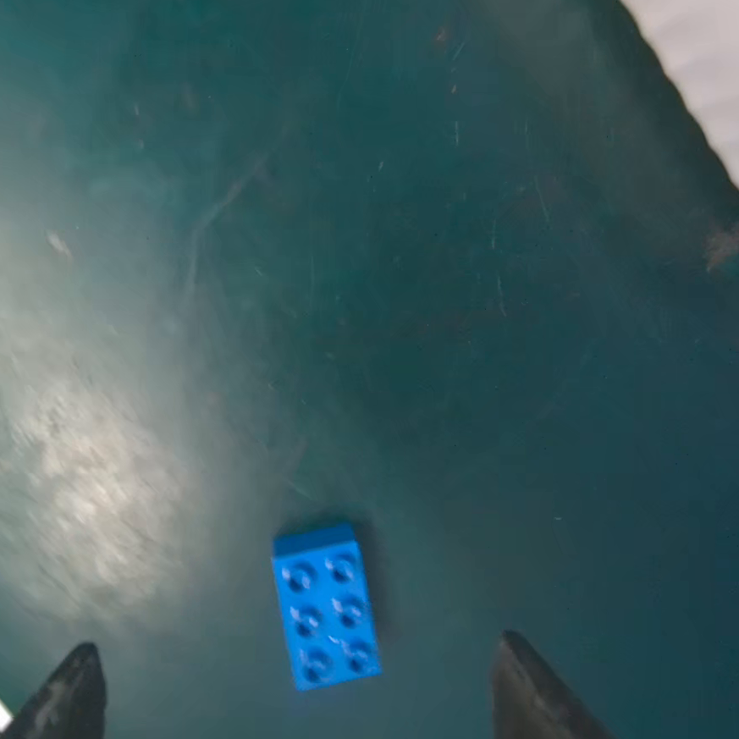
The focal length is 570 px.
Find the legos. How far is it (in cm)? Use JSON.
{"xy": [328, 611], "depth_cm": 20.8}
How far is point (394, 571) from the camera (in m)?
0.227
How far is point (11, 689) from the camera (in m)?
0.225
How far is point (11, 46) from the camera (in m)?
0.211
